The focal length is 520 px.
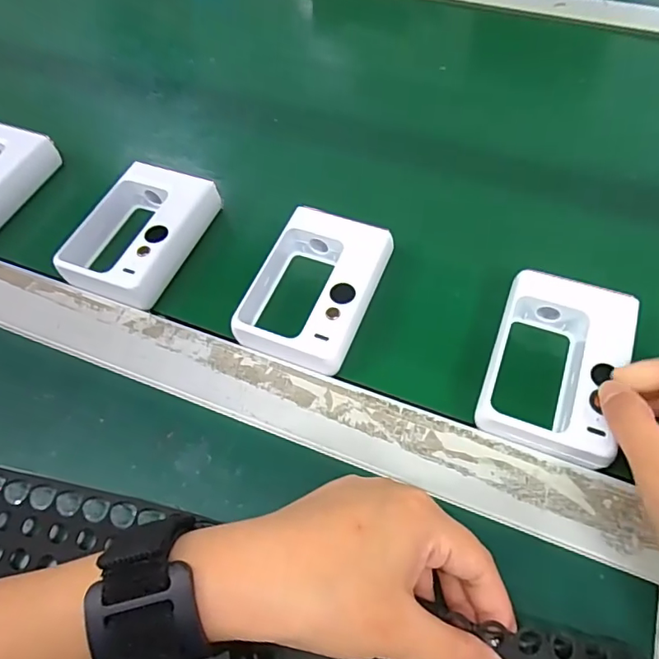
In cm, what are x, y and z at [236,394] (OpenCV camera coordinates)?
(-5.1, 3.5, 28.3)

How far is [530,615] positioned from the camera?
0.225 meters

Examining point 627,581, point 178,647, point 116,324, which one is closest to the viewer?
point 178,647

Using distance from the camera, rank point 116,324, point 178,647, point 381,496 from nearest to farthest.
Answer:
1. point 178,647
2. point 381,496
3. point 116,324

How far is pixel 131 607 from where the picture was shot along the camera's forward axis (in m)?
0.161

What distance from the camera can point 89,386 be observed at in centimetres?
28.8

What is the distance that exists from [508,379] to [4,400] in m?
0.278

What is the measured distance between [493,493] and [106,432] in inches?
7.88

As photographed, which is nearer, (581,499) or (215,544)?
(215,544)

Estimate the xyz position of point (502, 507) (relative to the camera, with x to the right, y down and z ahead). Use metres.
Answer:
(0.083, 0.085, 0.246)

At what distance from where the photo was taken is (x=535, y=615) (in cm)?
22.4

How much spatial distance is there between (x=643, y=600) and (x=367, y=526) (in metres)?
0.136

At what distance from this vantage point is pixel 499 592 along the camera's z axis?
208 millimetres

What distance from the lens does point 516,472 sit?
0.837 ft

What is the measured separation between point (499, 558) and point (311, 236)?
203mm

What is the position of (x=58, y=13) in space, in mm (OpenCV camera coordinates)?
(-356, -415, 679)

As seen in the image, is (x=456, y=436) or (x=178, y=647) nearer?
(x=178, y=647)

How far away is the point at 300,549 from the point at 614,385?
169 millimetres

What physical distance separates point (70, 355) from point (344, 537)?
20.6cm

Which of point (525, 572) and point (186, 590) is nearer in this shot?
point (186, 590)

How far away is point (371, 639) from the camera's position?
0.574ft

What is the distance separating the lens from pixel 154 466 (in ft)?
0.864

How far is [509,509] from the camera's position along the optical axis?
245mm
